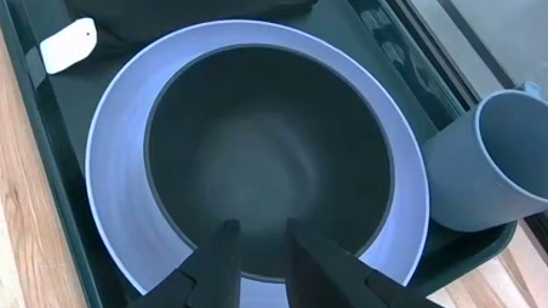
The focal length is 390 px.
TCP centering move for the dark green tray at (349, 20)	Right: 0.120 m / up: 0.055 m
